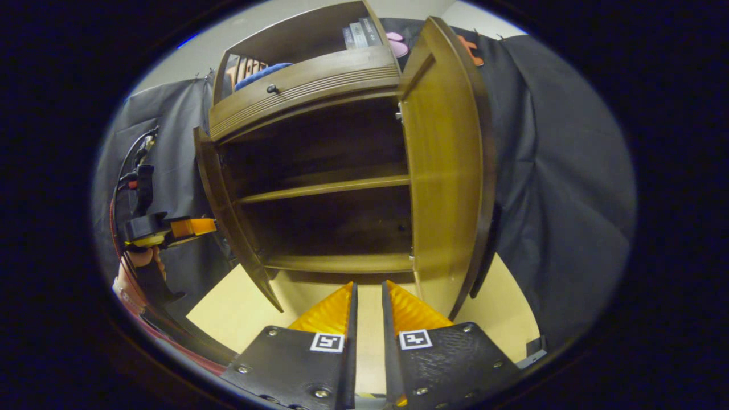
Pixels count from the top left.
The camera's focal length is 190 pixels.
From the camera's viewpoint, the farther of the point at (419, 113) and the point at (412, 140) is the point at (412, 140).
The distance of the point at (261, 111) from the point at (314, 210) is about 55 cm.
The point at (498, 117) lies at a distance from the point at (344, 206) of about 85 cm.
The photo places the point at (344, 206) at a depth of 77 cm.
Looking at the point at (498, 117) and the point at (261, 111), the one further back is the point at (498, 117).
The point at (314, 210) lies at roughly 79 cm from the camera.
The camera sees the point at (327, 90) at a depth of 29 cm.
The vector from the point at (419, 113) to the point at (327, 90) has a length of 22 cm.
